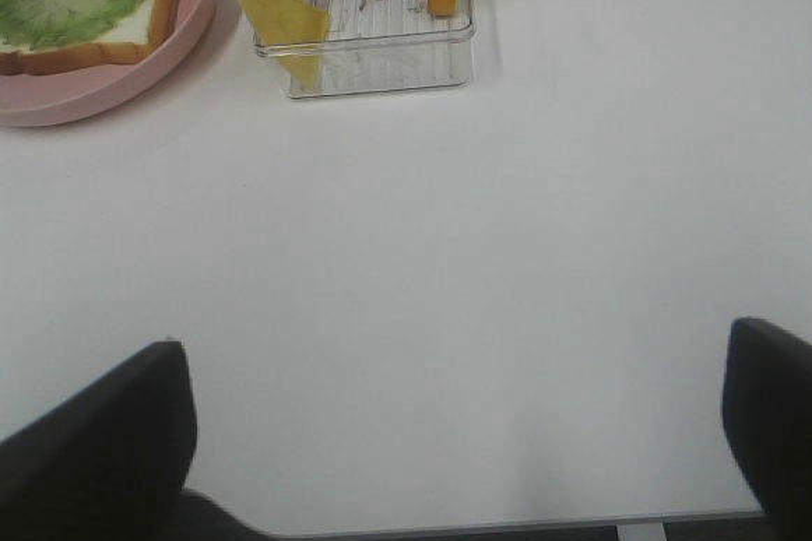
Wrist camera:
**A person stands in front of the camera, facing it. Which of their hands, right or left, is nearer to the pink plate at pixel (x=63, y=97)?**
right

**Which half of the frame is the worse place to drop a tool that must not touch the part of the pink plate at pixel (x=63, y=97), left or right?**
left

